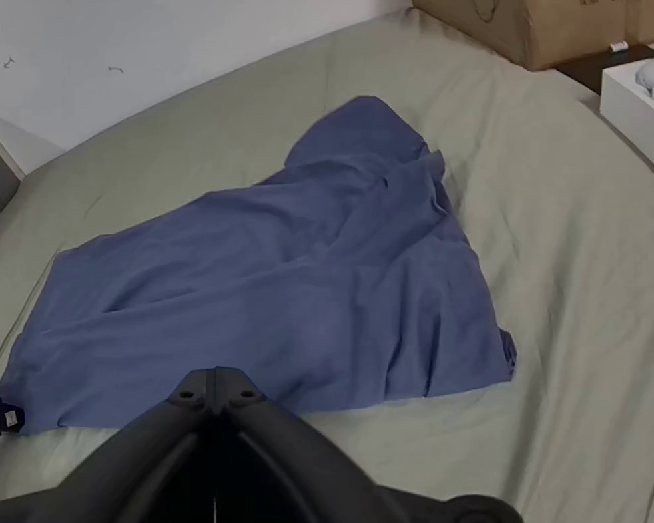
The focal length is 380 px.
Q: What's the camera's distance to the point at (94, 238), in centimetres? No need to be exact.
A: Around 57 cm.
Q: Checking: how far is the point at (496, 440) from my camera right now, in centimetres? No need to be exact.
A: Roughly 26 cm from the viewpoint.
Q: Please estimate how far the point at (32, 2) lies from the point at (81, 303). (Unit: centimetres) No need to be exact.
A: About 102 cm apart.
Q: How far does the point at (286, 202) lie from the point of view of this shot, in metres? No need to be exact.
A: It's about 0.46 m away.
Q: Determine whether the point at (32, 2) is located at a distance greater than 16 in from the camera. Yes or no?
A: Yes.
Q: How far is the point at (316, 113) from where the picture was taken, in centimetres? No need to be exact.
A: Roughly 65 cm from the viewpoint.
